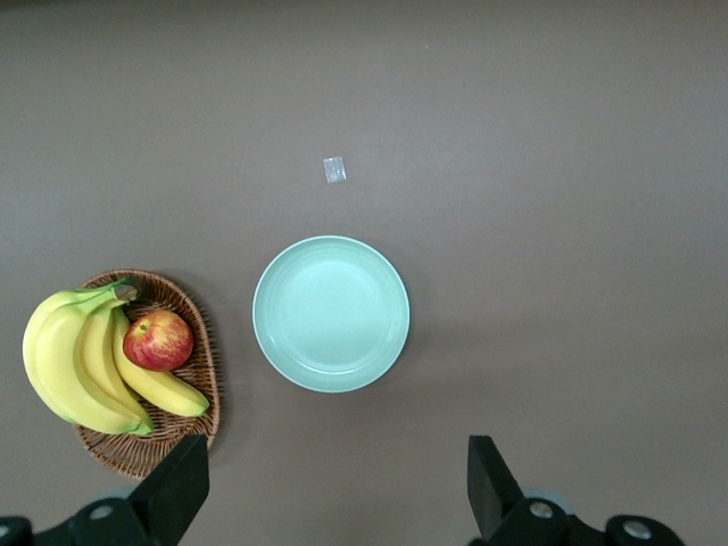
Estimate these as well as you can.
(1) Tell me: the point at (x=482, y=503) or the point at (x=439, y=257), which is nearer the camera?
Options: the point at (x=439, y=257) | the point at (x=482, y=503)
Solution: the point at (x=482, y=503)
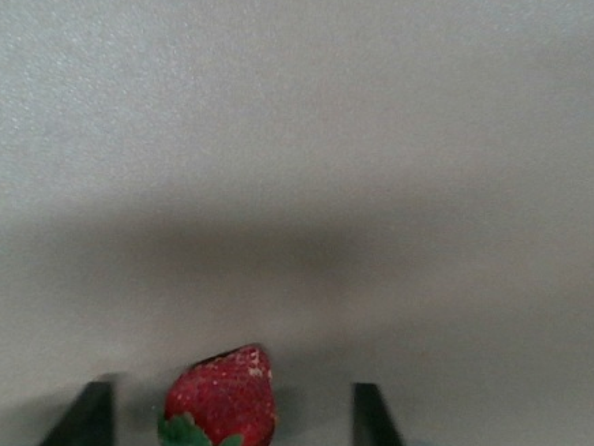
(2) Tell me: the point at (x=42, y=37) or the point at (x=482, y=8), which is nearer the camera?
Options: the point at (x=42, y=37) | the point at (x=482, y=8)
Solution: the point at (x=42, y=37)
